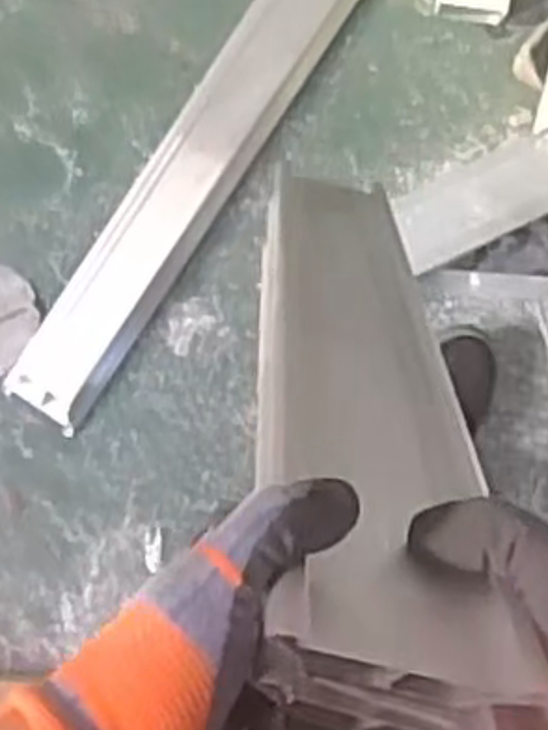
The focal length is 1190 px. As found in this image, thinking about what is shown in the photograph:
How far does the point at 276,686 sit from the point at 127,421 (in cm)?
97.2

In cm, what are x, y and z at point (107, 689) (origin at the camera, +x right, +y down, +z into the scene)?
(-5.3, 10.1, 38.4)

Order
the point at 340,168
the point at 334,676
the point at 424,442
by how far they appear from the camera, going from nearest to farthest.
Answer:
the point at 334,676, the point at 424,442, the point at 340,168

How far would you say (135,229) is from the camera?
133.8 centimetres

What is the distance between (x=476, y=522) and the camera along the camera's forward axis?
449 mm

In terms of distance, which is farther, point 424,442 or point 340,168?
point 340,168

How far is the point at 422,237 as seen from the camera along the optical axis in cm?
123.7

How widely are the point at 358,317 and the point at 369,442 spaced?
167 mm

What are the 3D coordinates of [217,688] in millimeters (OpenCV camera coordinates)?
(-19, 102, 393)

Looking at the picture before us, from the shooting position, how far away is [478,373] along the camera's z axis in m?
1.311

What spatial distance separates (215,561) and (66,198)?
1.000m

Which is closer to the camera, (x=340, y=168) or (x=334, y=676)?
(x=334, y=676)

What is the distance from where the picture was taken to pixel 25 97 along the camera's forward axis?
1345 mm

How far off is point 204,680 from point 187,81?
3.377ft

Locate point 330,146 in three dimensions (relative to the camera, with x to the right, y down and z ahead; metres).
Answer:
(0.064, -0.247, 1.332)

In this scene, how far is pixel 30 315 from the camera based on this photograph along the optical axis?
1350 mm

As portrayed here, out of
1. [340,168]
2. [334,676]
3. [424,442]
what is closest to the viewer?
[334,676]

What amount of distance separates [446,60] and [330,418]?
2.861 ft

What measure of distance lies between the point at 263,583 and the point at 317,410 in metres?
0.157

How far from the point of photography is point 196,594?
39.4cm

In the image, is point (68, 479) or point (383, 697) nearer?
point (383, 697)

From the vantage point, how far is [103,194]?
4.389 ft

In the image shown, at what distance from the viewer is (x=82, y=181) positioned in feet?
4.400
